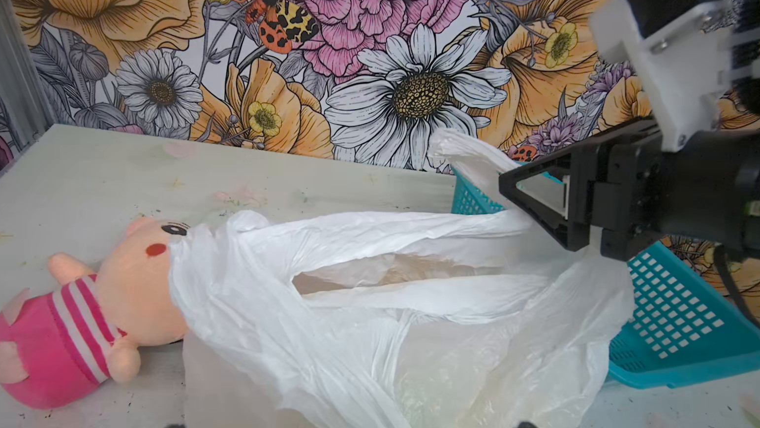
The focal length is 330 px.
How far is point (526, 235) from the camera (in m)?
0.257
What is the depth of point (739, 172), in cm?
16.0
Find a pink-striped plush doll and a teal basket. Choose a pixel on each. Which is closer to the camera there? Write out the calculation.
Pink-striped plush doll: at (59, 329), depth ≈ 24.5 cm
Teal basket: at (687, 329), depth ≈ 43.2 cm
Compare the depths: 24.5 < 43.2
Closer: pink-striped plush doll
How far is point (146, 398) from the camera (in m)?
0.285
